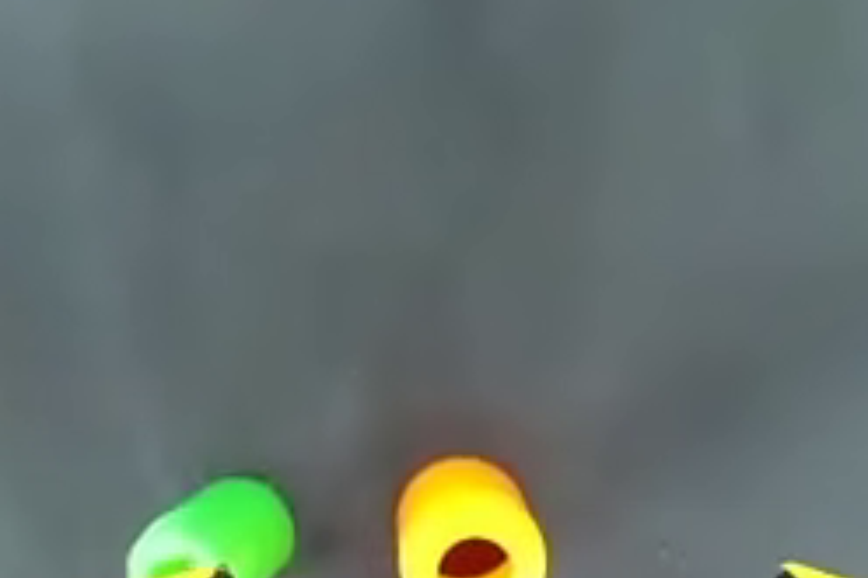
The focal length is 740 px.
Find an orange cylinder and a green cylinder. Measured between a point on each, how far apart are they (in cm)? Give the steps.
Orange cylinder: pixel (470, 537), depth ≈ 14.4 cm
Green cylinder: pixel (236, 527), depth ≈ 14.5 cm
Gap across the image ≈ 5.1 cm
Depth gap = 14.5 - 14.4 = 0.1 cm
Total distance = √(gap across the image² + depth gap²) = √(5.1² + 0.1²) = 5.1 cm
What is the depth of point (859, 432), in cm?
19.5
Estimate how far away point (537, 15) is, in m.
0.197
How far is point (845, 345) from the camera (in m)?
0.197
